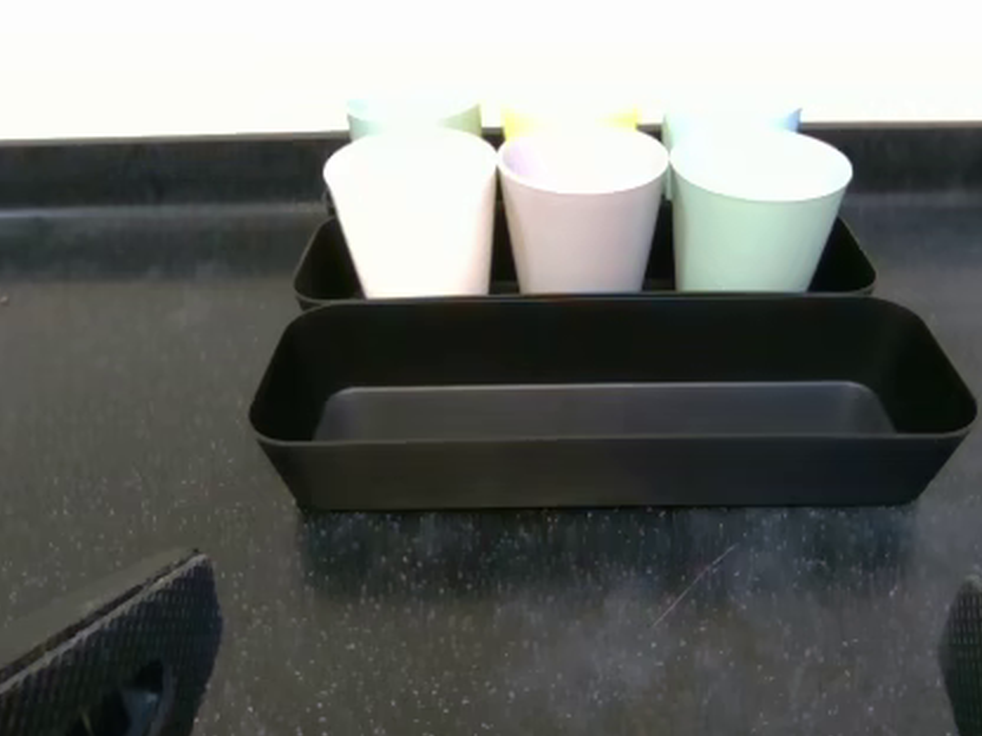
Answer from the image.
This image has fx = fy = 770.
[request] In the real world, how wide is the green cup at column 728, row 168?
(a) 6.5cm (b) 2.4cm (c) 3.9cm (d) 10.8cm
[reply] (a) 6.5cm
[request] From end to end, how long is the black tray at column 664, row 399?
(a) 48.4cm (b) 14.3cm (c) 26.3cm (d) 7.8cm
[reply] (c) 26.3cm
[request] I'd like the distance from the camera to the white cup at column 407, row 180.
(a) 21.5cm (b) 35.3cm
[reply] (b) 35.3cm
